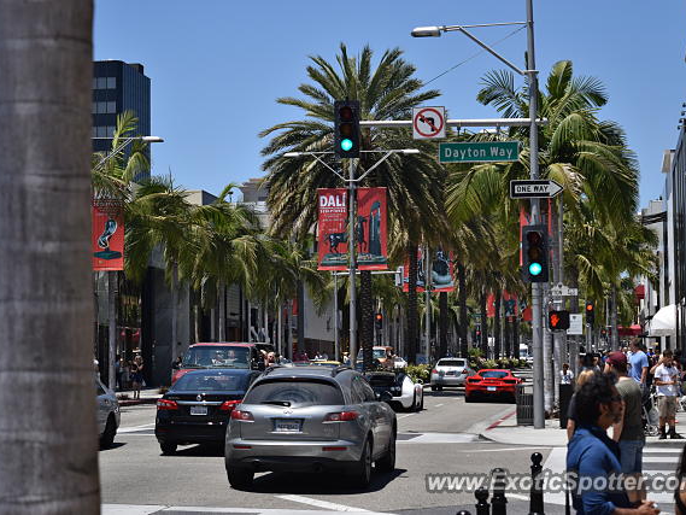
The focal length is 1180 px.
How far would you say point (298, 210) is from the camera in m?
44.9

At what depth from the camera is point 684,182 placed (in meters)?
72.7

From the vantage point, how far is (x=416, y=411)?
37024mm

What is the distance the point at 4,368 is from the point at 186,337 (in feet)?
211

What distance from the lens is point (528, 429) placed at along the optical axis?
26.3 m

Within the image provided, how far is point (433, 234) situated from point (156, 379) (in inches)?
987

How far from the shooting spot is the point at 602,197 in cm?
3152

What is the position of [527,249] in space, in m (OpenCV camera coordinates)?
(3.84, -0.18, 24.57)

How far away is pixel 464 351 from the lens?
229ft

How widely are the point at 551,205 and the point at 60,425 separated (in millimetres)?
29817

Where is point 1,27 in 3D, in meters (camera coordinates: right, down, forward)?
(-1.00, -0.67, 3.44)

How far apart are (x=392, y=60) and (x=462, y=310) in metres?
27.4

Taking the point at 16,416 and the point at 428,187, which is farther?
the point at 428,187

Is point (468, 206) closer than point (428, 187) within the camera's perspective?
Yes

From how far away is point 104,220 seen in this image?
38.3 metres

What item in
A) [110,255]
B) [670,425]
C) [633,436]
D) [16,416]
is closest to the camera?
[16,416]

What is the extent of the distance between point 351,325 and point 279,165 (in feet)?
25.6

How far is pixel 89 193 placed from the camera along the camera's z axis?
11.7 ft

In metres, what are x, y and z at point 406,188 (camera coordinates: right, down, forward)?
(2.41, -2.60, 44.49)

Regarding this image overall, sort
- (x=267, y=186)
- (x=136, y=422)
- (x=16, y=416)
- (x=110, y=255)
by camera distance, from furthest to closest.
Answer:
(x=267, y=186) > (x=110, y=255) > (x=136, y=422) > (x=16, y=416)

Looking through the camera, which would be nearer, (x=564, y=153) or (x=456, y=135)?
(x=564, y=153)

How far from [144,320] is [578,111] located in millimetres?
35924

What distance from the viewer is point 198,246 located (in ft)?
157
